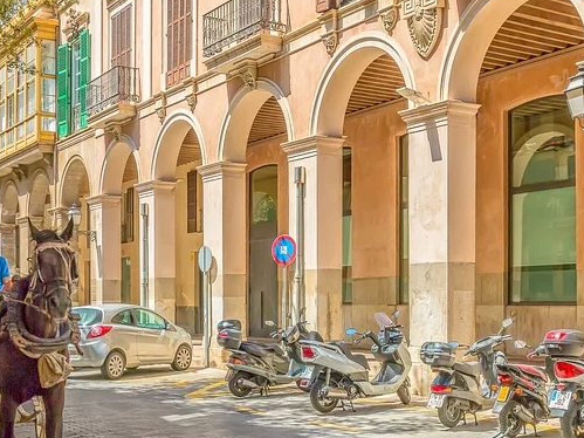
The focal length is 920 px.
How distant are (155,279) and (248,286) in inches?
173

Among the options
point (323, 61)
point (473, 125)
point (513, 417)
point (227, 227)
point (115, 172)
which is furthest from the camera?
point (115, 172)

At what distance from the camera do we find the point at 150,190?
909 inches

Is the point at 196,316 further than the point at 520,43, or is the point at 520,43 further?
the point at 196,316

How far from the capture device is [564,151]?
1673cm

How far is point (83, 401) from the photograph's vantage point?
1441cm

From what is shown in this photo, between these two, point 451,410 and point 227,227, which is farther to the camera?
point 227,227

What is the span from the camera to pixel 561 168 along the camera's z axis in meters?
16.9

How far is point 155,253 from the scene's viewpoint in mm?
22800

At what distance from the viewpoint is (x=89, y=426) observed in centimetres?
1154

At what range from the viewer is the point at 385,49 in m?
15.4

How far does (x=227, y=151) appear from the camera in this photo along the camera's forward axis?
65.8 ft

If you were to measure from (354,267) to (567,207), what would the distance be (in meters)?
6.15

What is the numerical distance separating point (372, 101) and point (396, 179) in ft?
6.07

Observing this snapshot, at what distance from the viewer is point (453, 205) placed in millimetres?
13816

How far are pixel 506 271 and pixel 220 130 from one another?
687 cm

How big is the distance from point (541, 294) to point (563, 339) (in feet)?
26.6

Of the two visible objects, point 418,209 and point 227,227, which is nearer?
point 418,209

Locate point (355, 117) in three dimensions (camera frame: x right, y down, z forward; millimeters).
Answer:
(1499, -2396, 21716)

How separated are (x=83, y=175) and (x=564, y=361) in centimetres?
2210

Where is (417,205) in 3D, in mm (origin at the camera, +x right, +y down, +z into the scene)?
(1970, -212, 14381)

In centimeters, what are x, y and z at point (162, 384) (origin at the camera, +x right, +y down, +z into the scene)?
(-239, 306, 1706)

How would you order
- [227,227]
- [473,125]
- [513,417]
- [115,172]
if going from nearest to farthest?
[513,417], [473,125], [227,227], [115,172]
